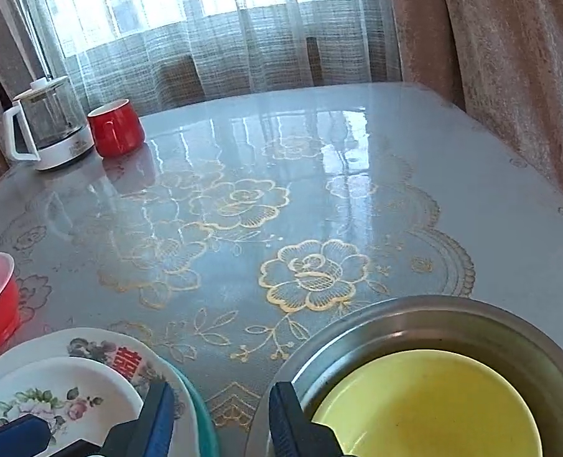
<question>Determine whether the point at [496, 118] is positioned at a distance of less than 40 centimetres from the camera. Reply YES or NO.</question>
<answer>NO</answer>
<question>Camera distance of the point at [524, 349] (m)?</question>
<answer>~0.168 metres</answer>
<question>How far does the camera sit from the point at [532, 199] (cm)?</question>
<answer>~36.9 centimetres</answer>
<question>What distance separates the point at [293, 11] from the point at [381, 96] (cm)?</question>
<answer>~44.1 centimetres</answer>
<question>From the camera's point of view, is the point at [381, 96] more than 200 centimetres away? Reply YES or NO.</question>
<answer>NO</answer>
